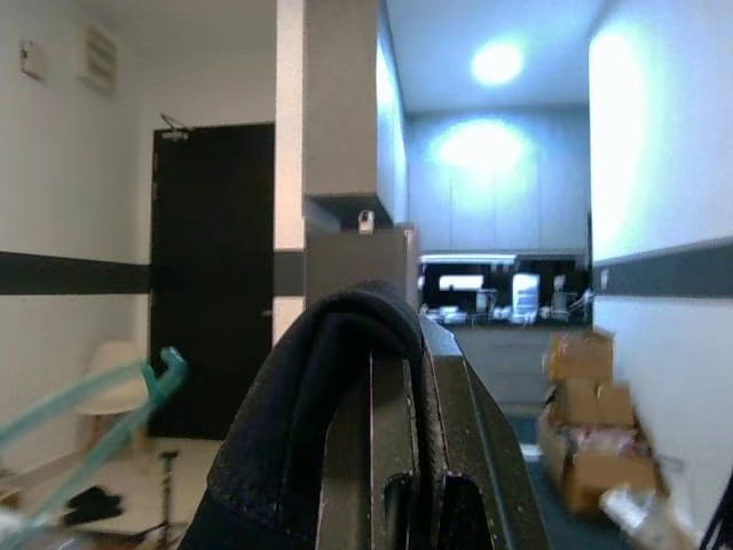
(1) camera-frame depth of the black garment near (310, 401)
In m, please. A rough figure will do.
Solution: 0.08 m
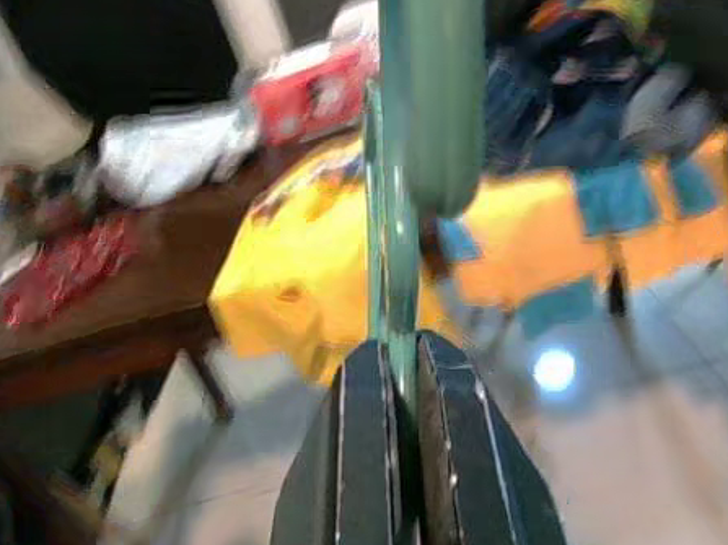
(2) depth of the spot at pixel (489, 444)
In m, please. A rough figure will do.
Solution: 0.08 m
